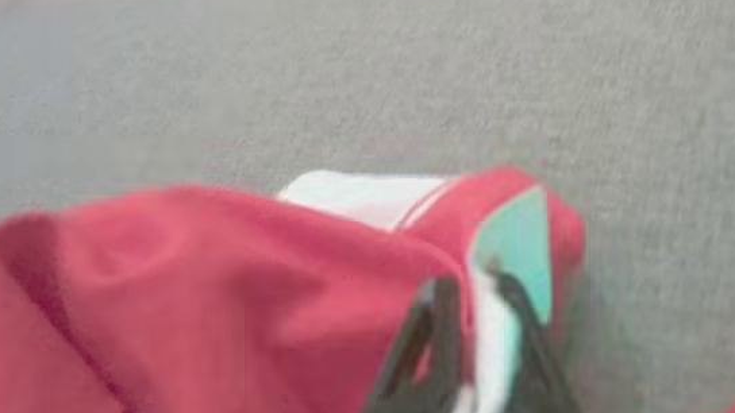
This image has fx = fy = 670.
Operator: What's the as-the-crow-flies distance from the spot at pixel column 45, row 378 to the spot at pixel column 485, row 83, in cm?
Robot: 13.4 cm
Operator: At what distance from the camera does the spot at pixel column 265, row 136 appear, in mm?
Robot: 219 mm
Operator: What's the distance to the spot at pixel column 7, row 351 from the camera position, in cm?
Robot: 10.0 cm
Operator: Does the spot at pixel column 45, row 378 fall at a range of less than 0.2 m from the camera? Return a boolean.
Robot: true
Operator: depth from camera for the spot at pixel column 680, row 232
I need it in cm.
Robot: 13.2 cm
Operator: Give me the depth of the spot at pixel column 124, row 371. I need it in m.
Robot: 0.100 m
